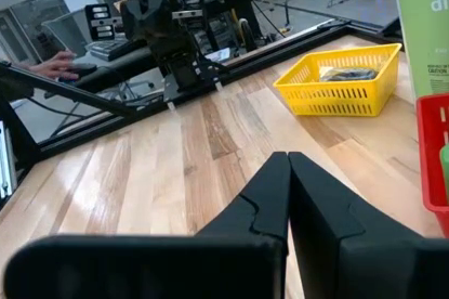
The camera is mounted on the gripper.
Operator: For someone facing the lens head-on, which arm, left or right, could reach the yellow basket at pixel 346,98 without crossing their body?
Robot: Left
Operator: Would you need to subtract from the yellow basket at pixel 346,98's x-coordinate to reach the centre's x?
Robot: Yes
